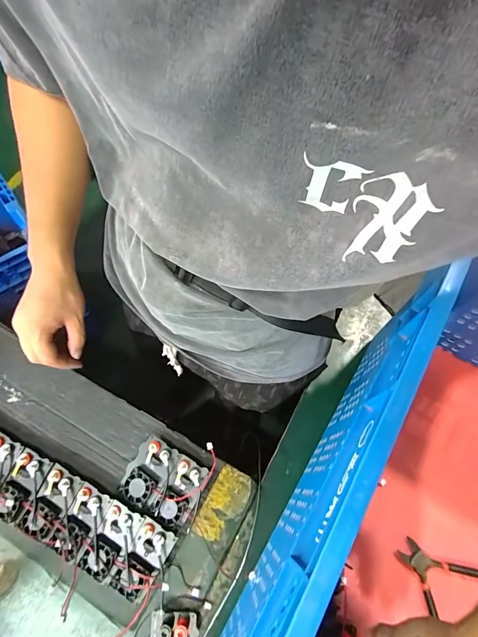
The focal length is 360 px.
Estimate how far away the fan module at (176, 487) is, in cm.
49.5
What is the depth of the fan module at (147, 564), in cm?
46.0
